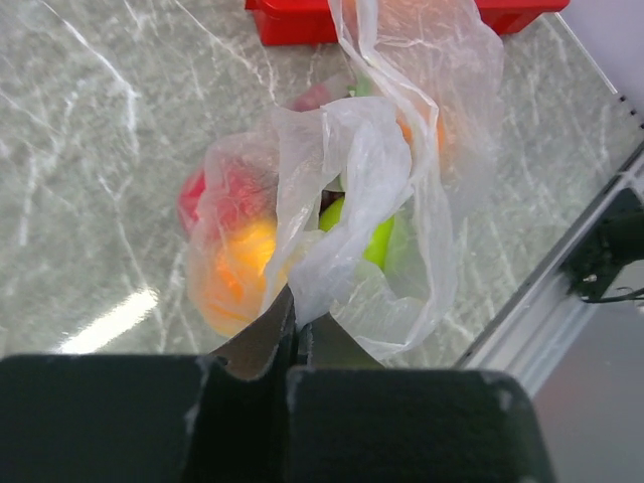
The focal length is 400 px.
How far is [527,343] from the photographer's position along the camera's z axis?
481 millimetres

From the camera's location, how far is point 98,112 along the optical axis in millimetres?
380

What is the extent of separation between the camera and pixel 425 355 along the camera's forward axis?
436 mm

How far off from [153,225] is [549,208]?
0.505m

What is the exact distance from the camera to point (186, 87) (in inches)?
16.27

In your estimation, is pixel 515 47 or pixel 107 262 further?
pixel 515 47

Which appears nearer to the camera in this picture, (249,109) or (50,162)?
(50,162)

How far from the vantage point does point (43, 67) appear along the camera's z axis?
1.224 ft

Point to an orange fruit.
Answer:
(238,272)

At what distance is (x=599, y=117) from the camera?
0.613m

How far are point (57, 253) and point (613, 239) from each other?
65.5cm

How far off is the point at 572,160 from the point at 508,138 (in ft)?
0.379

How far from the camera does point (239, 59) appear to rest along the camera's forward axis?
1.440ft

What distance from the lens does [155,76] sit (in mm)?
405

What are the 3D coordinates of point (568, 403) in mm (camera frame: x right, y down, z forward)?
(306, 196, 481)

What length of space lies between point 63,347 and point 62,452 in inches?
14.58

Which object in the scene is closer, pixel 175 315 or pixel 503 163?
pixel 175 315

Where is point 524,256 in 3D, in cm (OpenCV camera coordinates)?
(26.5, 1.6, 50.8)
